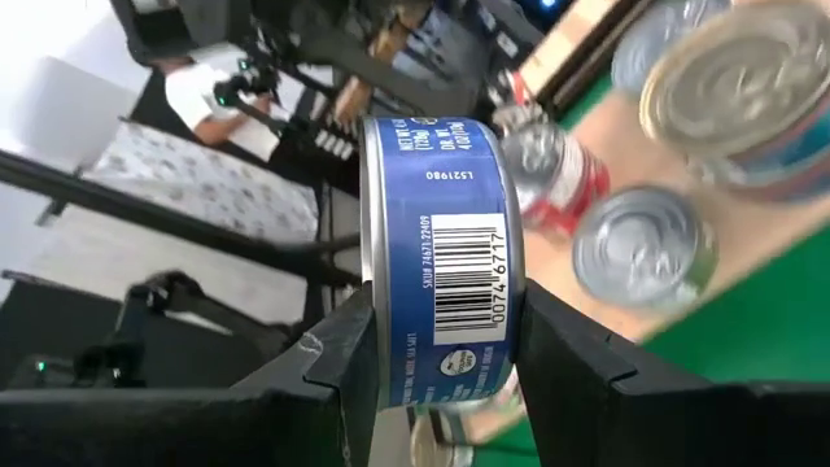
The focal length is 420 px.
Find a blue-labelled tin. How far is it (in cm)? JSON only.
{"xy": [442, 251], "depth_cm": 9.2}
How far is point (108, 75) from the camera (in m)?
3.23
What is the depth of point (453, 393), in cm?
10.4
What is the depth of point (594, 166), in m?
0.33
